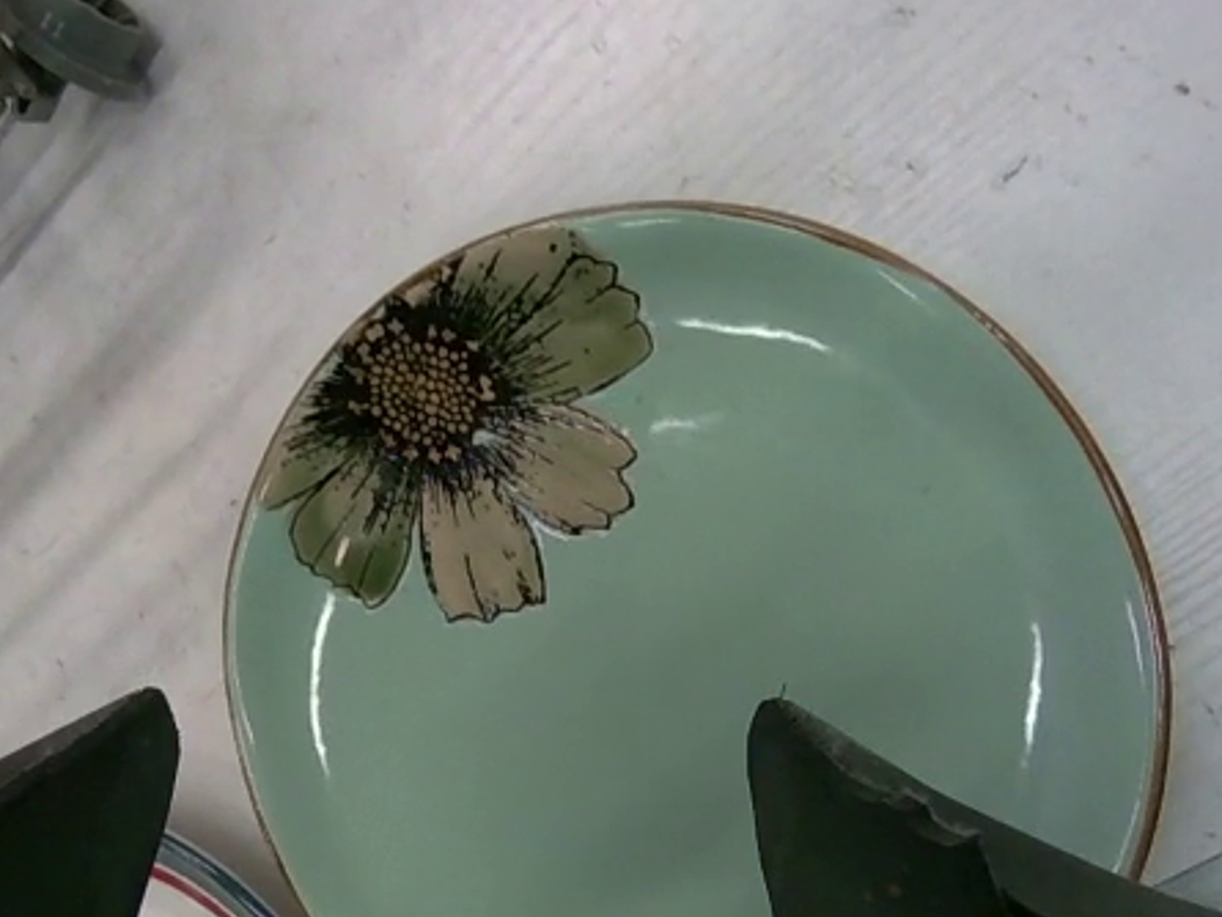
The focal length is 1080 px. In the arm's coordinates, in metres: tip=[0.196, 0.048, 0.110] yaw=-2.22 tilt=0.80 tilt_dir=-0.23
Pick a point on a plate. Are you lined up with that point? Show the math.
Plate: pixel (649, 468)
Spot straight below the gripper: (648, 616)
Offset right in the picture ≈ 0.000 m
Offset up in the picture ≈ 0.033 m
Picture right, in the arm's axes = (cos(yaw), sin(yaw)) = (cos(-2.22), sin(-2.22)) = (-0.605, -0.797)
Picture up, in the arm's axes = (-sin(yaw), cos(yaw)) = (0.797, -0.605)
Move = offset right × picture right + offset up × picture up = 0.000 × (-0.605, -0.797) + 0.033 × (0.797, -0.605) = (0.026, -0.020) m
Target = tip + move = (0.196, 0.048) + (0.026, -0.020) = (0.222, 0.028) m
Length of the move = √(0.026² + (-0.020)²) = 0.033 m
Lined up (within 0.02 m)? 0.033 ≥ 0.02, so no
